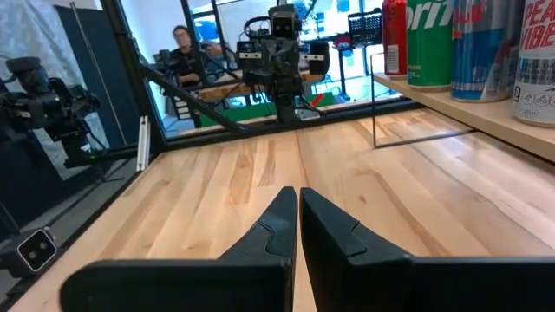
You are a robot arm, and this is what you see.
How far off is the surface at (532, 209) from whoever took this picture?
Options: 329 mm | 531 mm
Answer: 329 mm
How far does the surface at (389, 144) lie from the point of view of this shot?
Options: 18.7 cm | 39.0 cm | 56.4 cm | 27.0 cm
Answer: 56.4 cm
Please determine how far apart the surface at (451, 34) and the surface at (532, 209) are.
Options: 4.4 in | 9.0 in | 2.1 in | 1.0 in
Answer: 9.0 in
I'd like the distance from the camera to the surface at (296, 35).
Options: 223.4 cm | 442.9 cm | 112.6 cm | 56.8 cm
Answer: 56.8 cm
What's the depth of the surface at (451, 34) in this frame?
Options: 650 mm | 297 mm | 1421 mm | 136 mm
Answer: 297 mm
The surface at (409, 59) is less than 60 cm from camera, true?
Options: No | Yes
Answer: Yes
